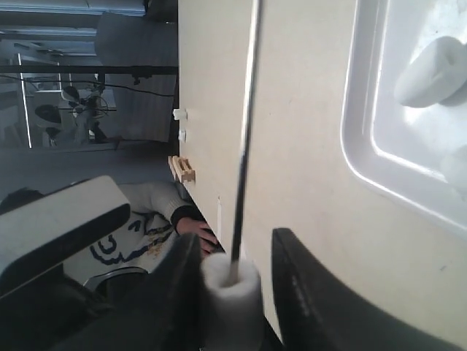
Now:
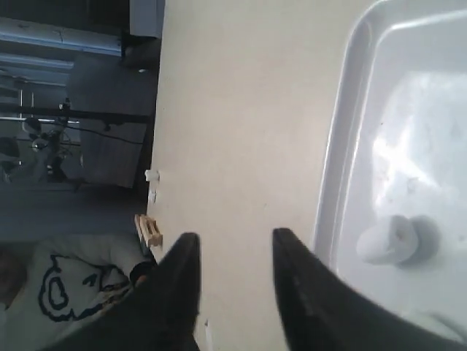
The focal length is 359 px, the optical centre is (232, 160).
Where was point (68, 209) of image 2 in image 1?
[109, 165]
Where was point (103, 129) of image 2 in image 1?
[133, 83]
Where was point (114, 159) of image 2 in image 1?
[147, 114]
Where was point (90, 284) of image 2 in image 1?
[135, 229]
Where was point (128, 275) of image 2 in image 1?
[169, 219]
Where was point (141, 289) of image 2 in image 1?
on the gripper
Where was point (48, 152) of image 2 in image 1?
[87, 116]
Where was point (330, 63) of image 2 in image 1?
out of view
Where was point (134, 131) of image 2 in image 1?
[164, 83]
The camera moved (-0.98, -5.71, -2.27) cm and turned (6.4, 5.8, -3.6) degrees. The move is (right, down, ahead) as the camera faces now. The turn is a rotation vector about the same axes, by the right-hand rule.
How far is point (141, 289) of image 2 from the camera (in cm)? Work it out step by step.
Same point in image 1: it moves with the camera, so can't triangulate
Depth by eye ≈ 8.3 cm
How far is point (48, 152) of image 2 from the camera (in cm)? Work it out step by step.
Same point in image 1: (87, 116)
Lens distortion: small
Without the rotation = (87, 116) rotated by (-6.4, -5.8, 3.6) degrees = (46, 145)
Parallax in y = 145 - 152 = -7 px, too small to triangulate
Depth by eye ≈ 276.7 cm
